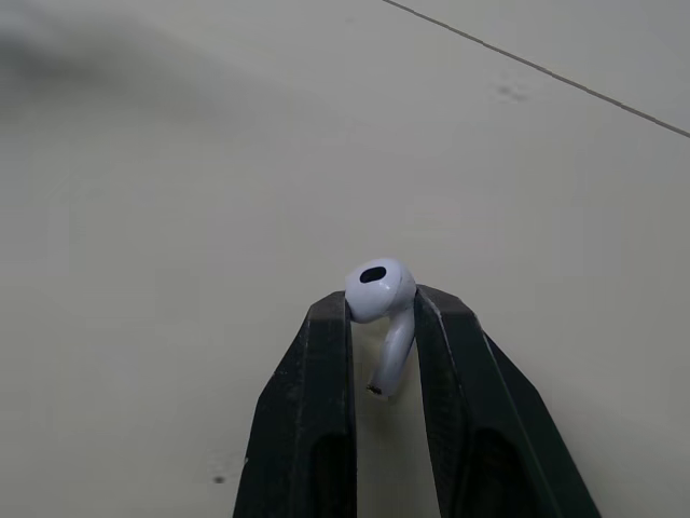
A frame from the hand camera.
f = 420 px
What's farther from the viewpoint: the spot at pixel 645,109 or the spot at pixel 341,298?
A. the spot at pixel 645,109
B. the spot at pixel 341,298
A
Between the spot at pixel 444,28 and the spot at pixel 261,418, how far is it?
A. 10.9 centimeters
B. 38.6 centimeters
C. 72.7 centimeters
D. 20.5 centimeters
D
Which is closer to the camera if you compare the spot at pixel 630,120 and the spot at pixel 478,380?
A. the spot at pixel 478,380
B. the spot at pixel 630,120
A
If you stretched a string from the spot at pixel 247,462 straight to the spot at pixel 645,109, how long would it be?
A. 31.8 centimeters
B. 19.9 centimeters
B
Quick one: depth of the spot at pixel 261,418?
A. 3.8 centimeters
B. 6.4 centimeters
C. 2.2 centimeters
B
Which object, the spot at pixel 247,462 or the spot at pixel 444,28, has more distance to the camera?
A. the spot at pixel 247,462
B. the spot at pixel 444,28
B
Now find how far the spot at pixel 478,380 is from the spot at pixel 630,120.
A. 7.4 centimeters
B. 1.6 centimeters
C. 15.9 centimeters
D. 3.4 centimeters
C
